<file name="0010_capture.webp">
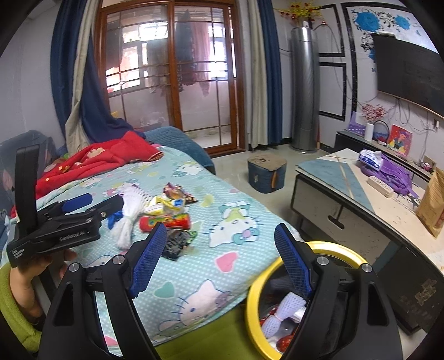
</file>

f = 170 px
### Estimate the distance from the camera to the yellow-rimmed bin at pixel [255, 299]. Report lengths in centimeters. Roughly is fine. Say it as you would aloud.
Twenty-two centimetres.

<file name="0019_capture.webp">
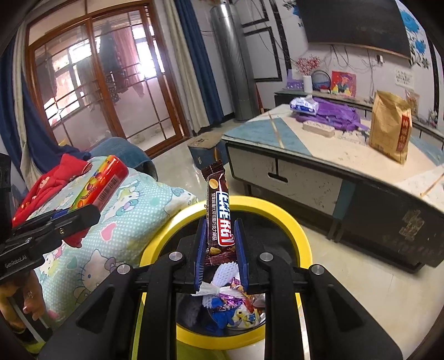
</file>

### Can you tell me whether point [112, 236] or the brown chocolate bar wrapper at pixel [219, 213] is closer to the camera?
The brown chocolate bar wrapper at pixel [219, 213].

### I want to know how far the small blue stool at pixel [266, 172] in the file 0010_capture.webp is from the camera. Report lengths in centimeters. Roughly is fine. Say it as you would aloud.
One hundred twenty-seven centimetres.

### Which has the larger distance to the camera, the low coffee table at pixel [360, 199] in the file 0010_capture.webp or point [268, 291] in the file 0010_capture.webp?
The low coffee table at pixel [360, 199] in the file 0010_capture.webp.

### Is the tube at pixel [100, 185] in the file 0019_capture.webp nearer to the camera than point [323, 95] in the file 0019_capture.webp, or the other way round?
The tube at pixel [100, 185] in the file 0019_capture.webp.

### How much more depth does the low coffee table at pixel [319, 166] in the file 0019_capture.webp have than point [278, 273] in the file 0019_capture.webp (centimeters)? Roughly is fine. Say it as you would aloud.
Forty-seven centimetres.

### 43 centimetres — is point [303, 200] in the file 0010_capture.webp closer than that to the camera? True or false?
False.

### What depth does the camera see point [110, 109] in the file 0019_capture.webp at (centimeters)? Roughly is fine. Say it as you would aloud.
One hundred forty-nine centimetres.

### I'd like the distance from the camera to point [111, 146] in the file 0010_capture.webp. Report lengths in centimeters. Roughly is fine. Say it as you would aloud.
Sixty-four centimetres.

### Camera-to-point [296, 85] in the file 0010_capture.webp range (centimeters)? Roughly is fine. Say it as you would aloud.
One hundred eighty-five centimetres.

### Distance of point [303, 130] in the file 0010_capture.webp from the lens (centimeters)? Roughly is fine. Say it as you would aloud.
Two hundred four centimetres.

